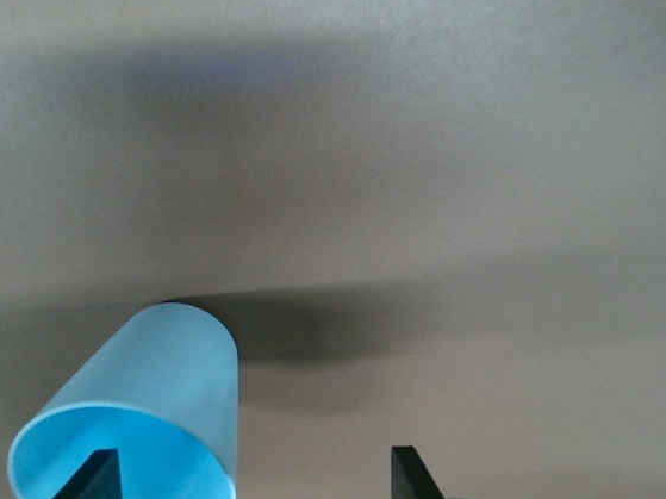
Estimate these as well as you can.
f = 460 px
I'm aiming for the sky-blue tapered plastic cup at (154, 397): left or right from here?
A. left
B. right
A. left
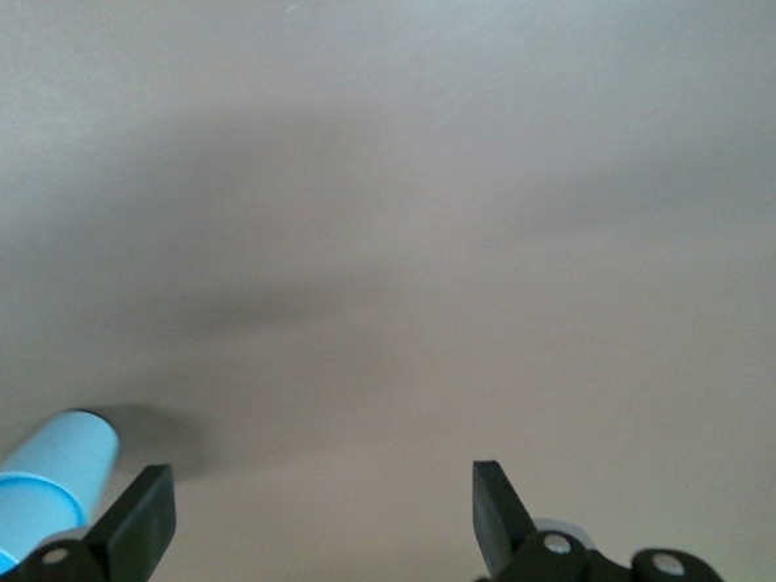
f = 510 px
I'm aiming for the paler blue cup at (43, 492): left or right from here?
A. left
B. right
A. left
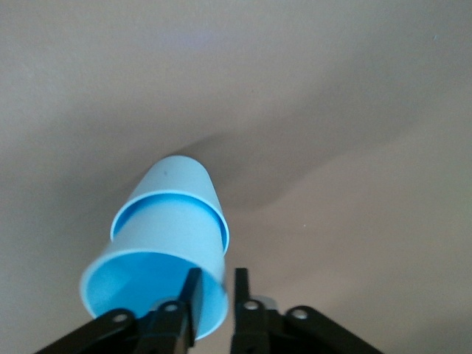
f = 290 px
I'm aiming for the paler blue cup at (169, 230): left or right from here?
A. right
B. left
B. left
